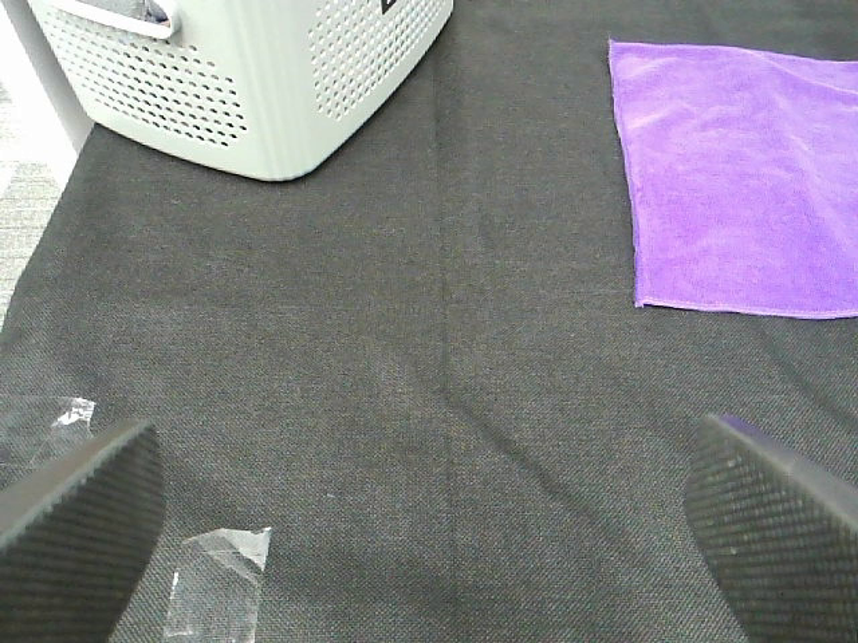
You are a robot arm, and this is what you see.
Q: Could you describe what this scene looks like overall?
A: A dark cloth covers a surface, with a pale perforated plastic basket at the upper left and a purple cloth lying flat at the right. Pieces of clear tape are stuck on the dark cloth at the lower left. Two ridged grey gripper fingers reach in from the bottom corners.
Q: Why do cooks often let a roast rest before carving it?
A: Resting lets the juices settle back into the meat, so less runs out when it is cut.
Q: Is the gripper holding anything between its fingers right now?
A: No, the space between the gripper fingers is empty.
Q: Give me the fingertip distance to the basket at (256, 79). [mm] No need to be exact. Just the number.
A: 372
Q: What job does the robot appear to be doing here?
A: It seems to be handling laundry, perhaps folding the purple cloth or moving cloths to or from the basket.
